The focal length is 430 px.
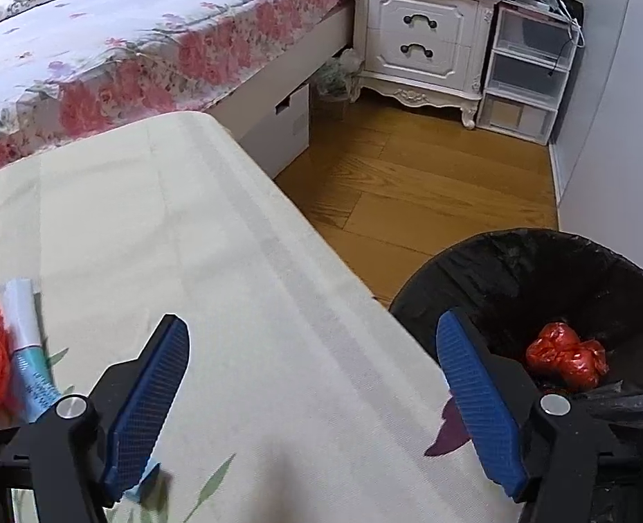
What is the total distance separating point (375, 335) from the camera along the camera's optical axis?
18.6cm

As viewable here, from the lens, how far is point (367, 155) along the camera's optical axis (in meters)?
1.401

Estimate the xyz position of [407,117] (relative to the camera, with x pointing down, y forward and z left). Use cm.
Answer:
(-56.4, 159.2, -34.4)

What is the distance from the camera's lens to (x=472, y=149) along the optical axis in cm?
146.2

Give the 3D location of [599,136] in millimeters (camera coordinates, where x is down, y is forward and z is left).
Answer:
(-311, 929, -751)

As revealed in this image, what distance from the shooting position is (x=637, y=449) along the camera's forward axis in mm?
65

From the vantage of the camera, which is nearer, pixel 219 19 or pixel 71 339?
pixel 71 339

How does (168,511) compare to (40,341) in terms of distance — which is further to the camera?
(40,341)

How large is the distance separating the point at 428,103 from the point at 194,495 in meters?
1.649

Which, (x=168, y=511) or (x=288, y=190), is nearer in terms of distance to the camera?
(x=168, y=511)

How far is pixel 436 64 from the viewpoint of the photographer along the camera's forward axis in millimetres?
1432

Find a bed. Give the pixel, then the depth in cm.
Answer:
(84, 44), 54.7 cm

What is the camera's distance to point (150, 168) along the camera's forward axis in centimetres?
26.8

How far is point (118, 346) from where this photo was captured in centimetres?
17.6

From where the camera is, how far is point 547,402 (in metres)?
0.077

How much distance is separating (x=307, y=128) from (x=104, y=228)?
3.982 ft

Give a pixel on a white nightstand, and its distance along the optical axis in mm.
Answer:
(419, 37), 1376 mm

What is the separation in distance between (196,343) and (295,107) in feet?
3.828

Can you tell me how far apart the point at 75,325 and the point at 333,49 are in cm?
143.0

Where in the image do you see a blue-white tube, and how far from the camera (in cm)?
(30, 355), 15.9 cm

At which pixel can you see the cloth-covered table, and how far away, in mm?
(182, 233), 227 mm
